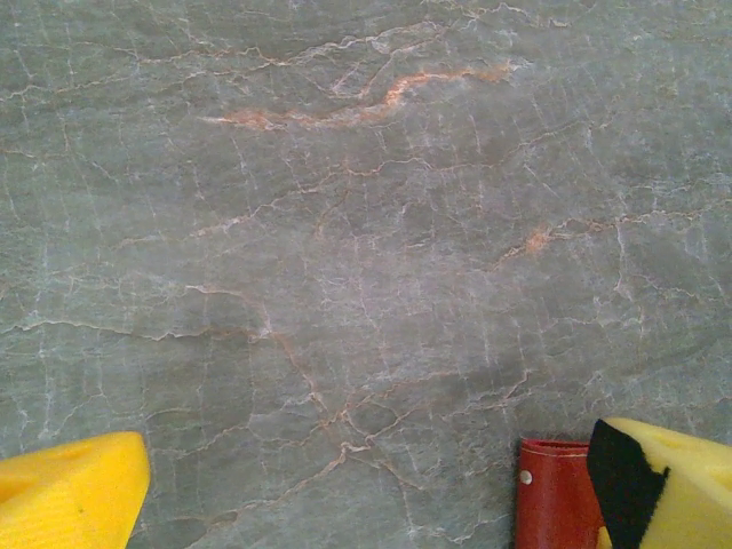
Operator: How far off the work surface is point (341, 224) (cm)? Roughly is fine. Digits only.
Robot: 0
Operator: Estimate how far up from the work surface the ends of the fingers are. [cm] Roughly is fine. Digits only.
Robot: 12
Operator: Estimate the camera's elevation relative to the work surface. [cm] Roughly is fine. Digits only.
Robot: 21
